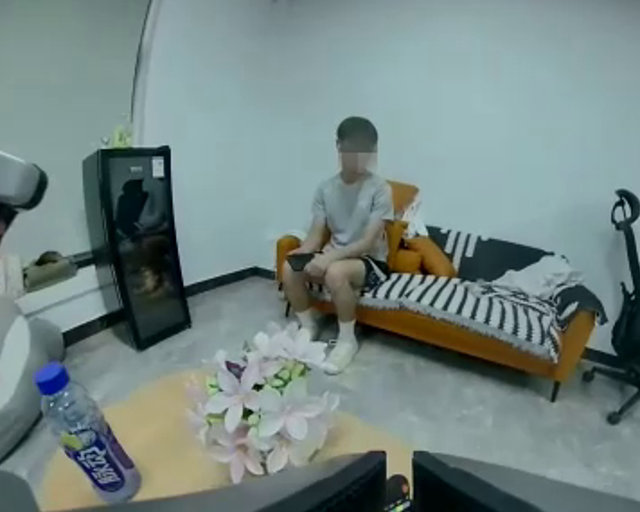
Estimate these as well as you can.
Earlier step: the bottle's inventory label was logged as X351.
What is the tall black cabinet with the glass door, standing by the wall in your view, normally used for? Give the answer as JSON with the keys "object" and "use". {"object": "glass-door fridge", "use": "keeping drinks and food cold"}
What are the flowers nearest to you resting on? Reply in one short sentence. They are resting on a light wooden table.
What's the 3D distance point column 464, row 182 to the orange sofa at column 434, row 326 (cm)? 99
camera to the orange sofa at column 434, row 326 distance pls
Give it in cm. 113
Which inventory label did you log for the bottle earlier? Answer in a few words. X351
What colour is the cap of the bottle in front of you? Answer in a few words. Blue
